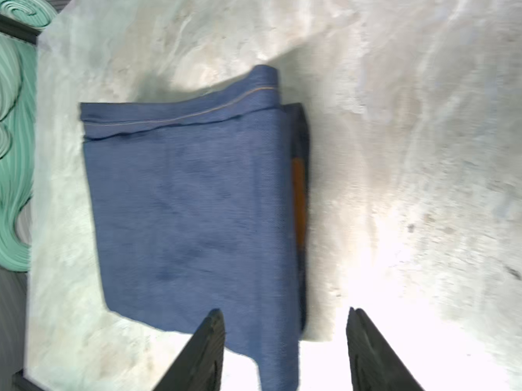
Quick one: is the denim at [187, 165] leftward of the tool tip? Answer: Yes.
How far should I advance the hand so its fingertips are level with the denim at [187, 165] in centimeters? Tell me briefly. Answer: The denim at [187, 165] is 16.2 centimeters ahead.
